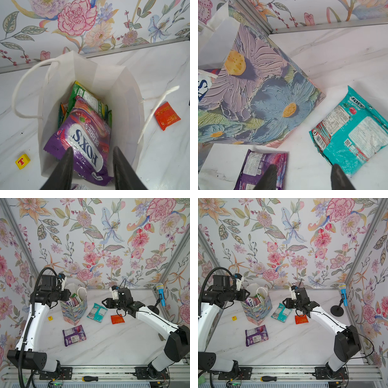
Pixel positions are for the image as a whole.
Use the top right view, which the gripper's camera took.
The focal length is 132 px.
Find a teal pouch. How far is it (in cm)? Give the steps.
Location: (353, 127)
Edge pixels: (326, 159), (375, 110)
Span in the image = √((375 − 326)² + (159 − 110)²) = 69 px
Physical span ≈ 14.5 cm
Depth = focal length × physical span / span in the image = 132 × 14.5 / 69 = 27.7 cm
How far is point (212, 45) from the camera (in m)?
0.264
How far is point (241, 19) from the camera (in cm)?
20.0
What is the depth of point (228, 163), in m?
0.488
